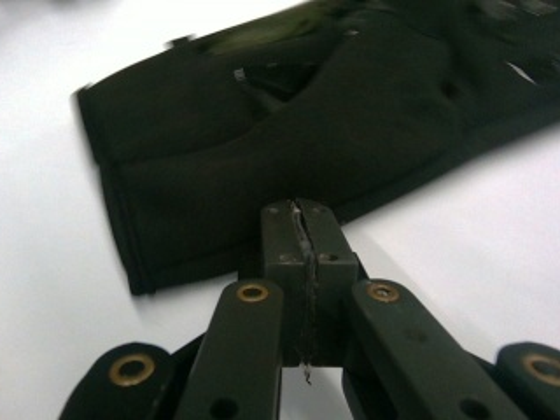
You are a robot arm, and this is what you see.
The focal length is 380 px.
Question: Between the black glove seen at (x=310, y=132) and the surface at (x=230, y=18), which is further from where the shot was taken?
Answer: Between the surface at (x=230, y=18) and the black glove seen at (x=310, y=132), the object deeper in the scene is the surface at (x=230, y=18).

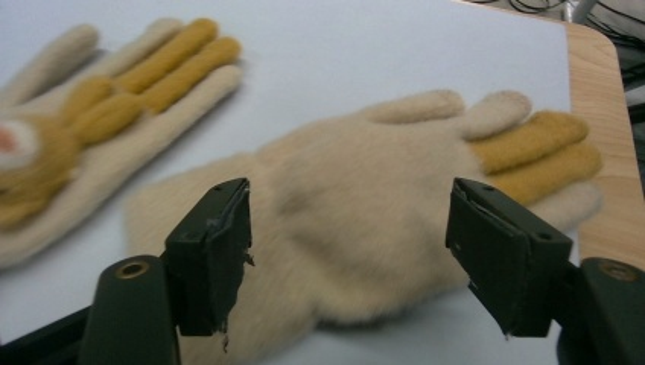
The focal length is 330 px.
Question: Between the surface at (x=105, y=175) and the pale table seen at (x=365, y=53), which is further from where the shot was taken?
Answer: Between the pale table seen at (x=365, y=53) and the surface at (x=105, y=175), the object deeper in the scene is the pale table seen at (x=365, y=53).

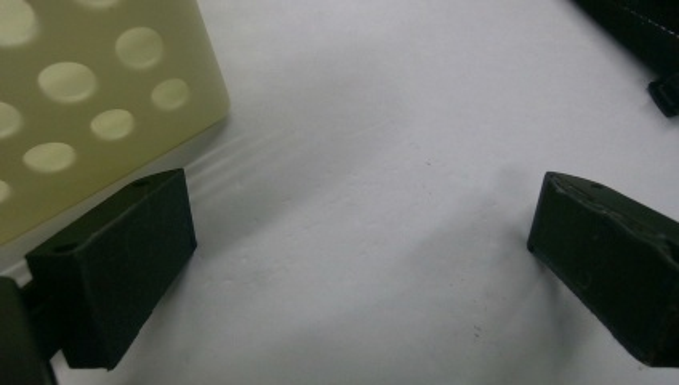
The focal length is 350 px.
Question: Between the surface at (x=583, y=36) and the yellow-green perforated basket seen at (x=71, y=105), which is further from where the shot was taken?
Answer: Between the yellow-green perforated basket seen at (x=71, y=105) and the surface at (x=583, y=36), the object deeper in the scene is the surface at (x=583, y=36).

